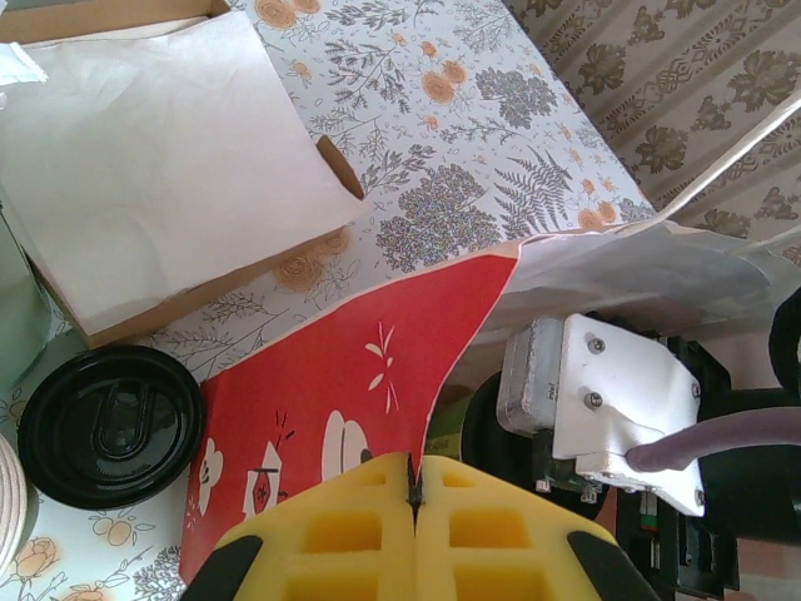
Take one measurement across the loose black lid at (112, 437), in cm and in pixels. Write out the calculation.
True size ~ 9.0 cm
Edge pixels: (112, 347), (112, 508)
Size in the image = 508 - 347 = 161 px
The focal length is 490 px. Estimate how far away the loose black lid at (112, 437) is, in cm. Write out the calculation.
Distance from the camera = focal length * true size / size in the image = 490 * 9.0 / 161 = 27.4 cm
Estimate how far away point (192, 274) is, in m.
0.294
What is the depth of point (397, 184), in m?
0.465
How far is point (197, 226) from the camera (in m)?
0.308
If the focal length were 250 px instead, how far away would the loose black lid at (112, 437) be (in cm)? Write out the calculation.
Distance from the camera = focal length * true size / size in the image = 250 * 9.0 / 161 = 14.0 cm
